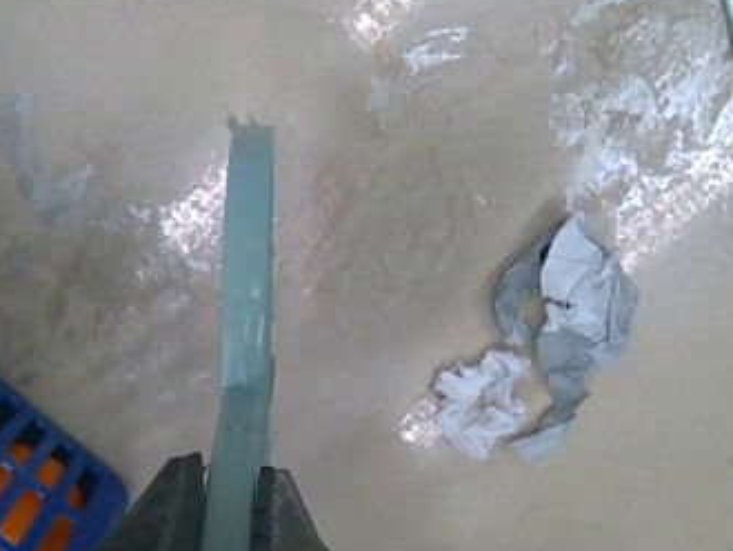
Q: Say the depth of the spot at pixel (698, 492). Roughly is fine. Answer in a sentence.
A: From where the picture was taken, the spot at pixel (698, 492) is about 364mm away.
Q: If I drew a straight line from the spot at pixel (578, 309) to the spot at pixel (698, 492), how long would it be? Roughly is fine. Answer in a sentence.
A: Measured point to point, the spot at pixel (578, 309) and the spot at pixel (698, 492) are 100mm apart.
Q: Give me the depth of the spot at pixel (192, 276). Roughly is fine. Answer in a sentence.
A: Looking through the camera, the spot at pixel (192, 276) is about 354mm away.
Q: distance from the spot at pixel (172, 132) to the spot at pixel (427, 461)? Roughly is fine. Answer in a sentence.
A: The 3D distance between the spot at pixel (172, 132) and the spot at pixel (427, 461) comes to 172mm.
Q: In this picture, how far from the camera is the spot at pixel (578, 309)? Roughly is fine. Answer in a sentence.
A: The camera is separated from the spot at pixel (578, 309) by 332mm.
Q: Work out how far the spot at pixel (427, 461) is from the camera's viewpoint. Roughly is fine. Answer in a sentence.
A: Along the camera's viewing axis, the spot at pixel (427, 461) is 367mm out.
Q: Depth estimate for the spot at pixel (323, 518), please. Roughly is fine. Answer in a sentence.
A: The depth at the spot at pixel (323, 518) is 375mm.
